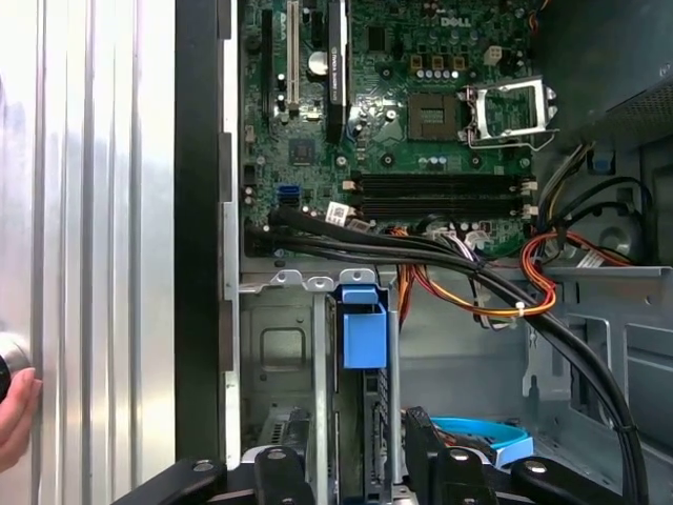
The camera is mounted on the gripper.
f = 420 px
From where this photo was taken, how far away is point (151, 221), in metres?
Answer: 0.348m.
Point (339, 278) from point (134, 322), distance, in metres?
Answer: 0.230m.
Need the closer of point (339, 278) and point (594, 489) to the camera.
Answer: Point (594, 489).
depth of point (487, 298)
Use metres.
Answer: 0.297m.
Which one's further back, point (561, 388) or point (644, 164)?
Answer: Point (644, 164).
What's the camera's distance to point (134, 322), in metres?
Answer: 0.347m.
